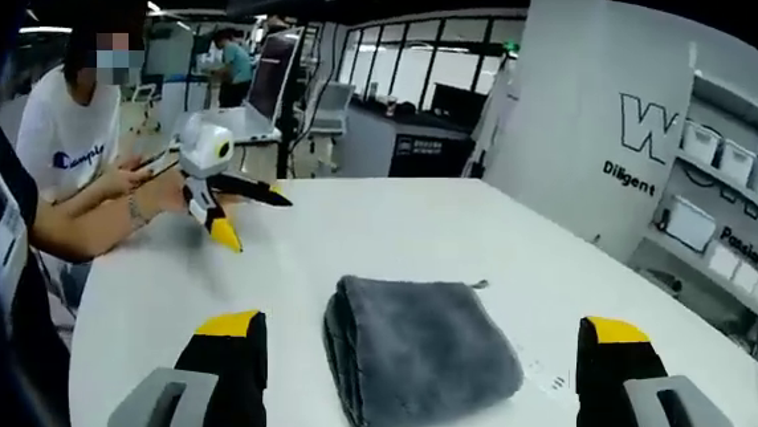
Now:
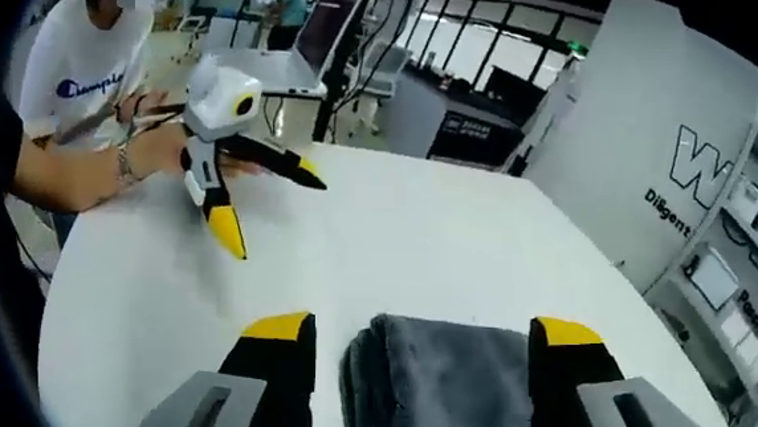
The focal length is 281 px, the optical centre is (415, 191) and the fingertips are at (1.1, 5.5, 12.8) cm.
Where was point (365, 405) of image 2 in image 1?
[342, 346]
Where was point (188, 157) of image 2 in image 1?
[189, 190]
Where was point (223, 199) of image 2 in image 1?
[220, 215]
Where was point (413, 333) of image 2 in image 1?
[368, 287]
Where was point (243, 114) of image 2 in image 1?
[223, 156]
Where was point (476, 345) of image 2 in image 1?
[423, 294]
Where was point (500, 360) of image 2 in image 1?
[445, 303]
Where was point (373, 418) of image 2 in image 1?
[348, 354]
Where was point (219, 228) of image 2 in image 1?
[219, 234]
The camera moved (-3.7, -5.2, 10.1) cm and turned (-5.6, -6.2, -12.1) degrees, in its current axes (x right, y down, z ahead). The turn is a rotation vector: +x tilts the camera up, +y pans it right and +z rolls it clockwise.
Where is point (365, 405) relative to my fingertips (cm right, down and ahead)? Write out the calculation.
Same point in image 1: (342, 346)
Lens distortion: too large to triangulate
Depth ≈ 17.3 cm
Right of the camera ≈ -4.0 cm
Down from the camera ≈ 16.9 cm
From the fingertips = (right, down, depth) - fingertips = (-4.0, 16.9, 17.3) - (1.1, 5.5, 12.8) = (-5.1, 11.4, 4.5) cm
Between the fingers? no
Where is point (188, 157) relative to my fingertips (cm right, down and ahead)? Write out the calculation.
Same point in image 1: (189, 190)
Lens distortion: too large to triangulate
Depth ≈ 20.4 cm
Right of the camera ≈ -21.9 cm
Down from the camera ≈ -3.3 cm
From the fingertips = (right, down, depth) - fingertips = (-21.9, -3.3, 20.4) - (1.1, 5.5, 12.8) = (-23.0, -8.8, 7.6) cm
Between the fingers? no
